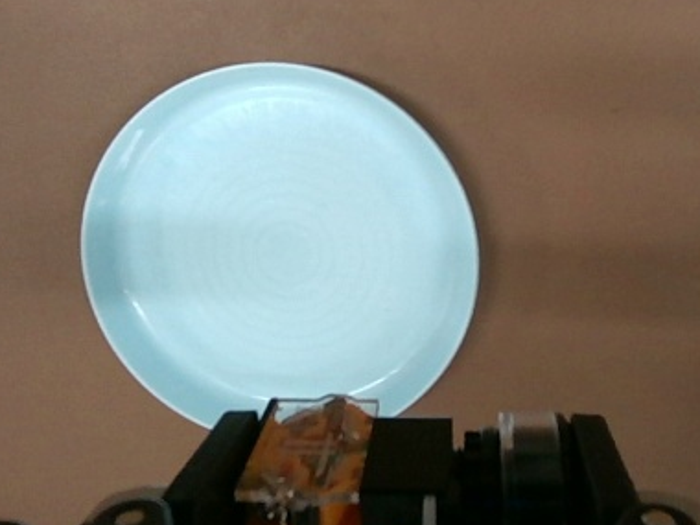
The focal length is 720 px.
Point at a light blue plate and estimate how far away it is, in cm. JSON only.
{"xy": [280, 245], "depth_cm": 34.3}
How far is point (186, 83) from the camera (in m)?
0.312
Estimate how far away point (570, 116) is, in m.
0.334
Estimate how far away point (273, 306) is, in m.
0.350
